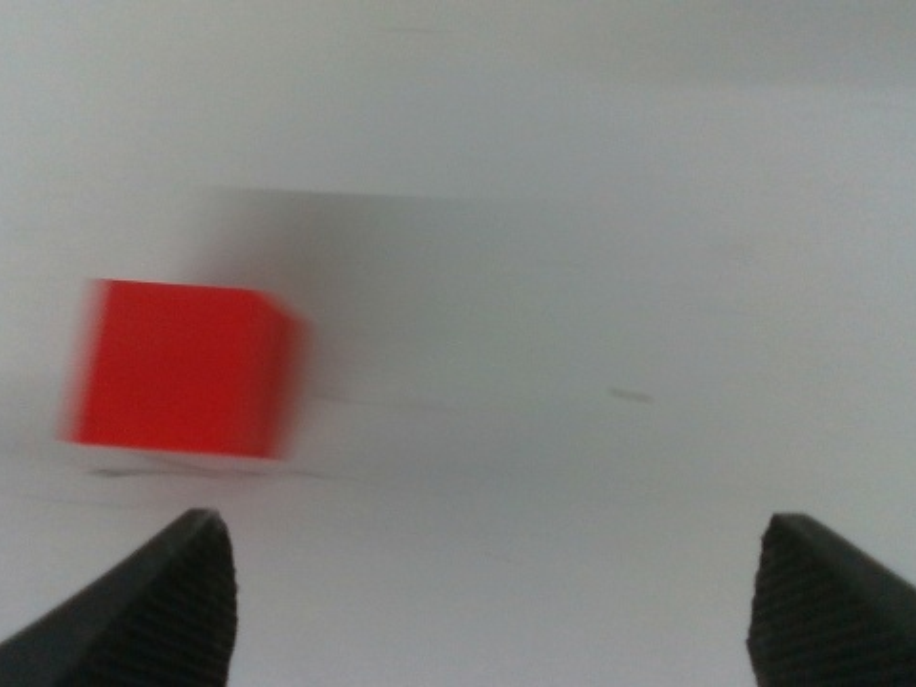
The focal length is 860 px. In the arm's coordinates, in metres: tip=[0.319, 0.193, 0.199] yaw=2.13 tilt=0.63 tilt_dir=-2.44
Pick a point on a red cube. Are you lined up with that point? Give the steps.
Red cube: pixel (189, 373)
Where the gripper would land if it went straight down: (520, 587)
Error right in the picture: about -0.088 m
Error up in the picture: about 0.057 m
Picture right, in the arm's axes = (cos(yaw), sin(yaw)) = (cos(2.13), sin(2.13)) = (-0.531, 0.848)
Picture up, in the arm's axes = (-sin(yaw), cos(yaw)) = (-0.848, -0.531)
Move = error right * picture right + error up * picture up = -0.088 * (-0.531, 0.848) + 0.057 * (-0.848, -0.531) = (-0.002, -0.105) m
Target = tip + move = (0.319, 0.193) + (-0.002, -0.105) = (0.317, 0.088) m
Length of the move = sqrt((-0.002)^2 + (-0.105)^2) = 0.105 m
Lined up (within 0.02 m)? 0.105 >= 0.02, so no
